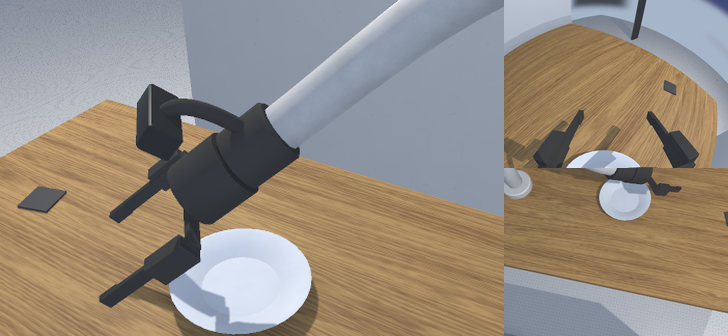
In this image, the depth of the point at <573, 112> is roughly 20.0 cm.
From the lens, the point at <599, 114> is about 20.8 cm away.
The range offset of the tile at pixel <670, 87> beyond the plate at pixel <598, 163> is 15.5 cm.
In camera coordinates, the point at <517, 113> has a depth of 16.1 cm.
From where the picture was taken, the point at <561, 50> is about 36.1 cm away.
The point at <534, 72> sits 26.4 cm from the camera.
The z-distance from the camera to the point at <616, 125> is 19.6 cm.
